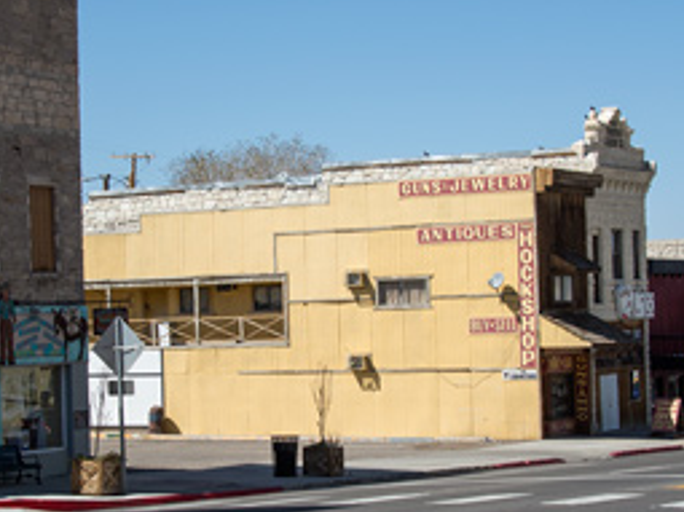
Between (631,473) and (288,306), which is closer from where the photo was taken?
(631,473)

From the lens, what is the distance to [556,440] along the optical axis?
47.1 m

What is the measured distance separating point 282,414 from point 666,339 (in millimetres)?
13983

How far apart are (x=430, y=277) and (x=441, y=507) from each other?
992 inches

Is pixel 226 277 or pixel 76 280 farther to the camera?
pixel 226 277

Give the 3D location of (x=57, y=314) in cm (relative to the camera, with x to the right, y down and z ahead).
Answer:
(-576, 120, 3248)

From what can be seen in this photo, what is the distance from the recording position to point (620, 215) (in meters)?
52.3

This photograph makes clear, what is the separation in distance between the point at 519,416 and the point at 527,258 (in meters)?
4.64

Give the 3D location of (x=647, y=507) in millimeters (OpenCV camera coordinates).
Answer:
(4306, 3551, 22533)

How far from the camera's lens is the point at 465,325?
157ft

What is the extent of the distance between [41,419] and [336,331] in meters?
18.2

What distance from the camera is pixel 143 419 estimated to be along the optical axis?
172ft

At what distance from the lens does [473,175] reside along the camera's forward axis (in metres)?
48.6

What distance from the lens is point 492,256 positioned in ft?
156

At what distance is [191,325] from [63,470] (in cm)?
1942

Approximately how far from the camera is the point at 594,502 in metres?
23.7

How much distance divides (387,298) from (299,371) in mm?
3705

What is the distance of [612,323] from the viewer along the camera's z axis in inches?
2019

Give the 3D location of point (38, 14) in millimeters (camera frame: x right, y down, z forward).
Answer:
(-6107, -4862, 32380)

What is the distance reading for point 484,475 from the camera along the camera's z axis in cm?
3572

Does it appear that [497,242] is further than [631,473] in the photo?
Yes
